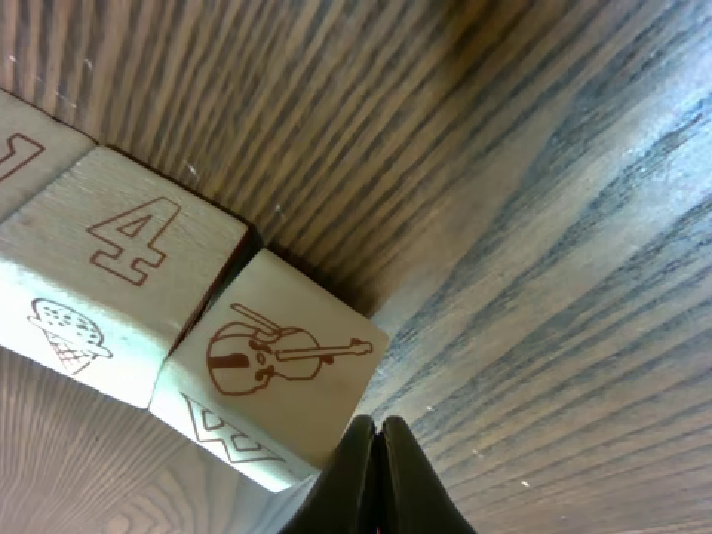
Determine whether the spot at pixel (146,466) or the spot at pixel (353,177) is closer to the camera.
the spot at pixel (353,177)

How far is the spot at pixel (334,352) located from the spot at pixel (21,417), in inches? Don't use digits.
eight inches

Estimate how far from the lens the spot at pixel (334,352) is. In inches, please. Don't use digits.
four inches

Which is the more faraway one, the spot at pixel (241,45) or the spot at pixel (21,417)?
the spot at pixel (21,417)

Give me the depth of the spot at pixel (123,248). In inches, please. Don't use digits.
three inches

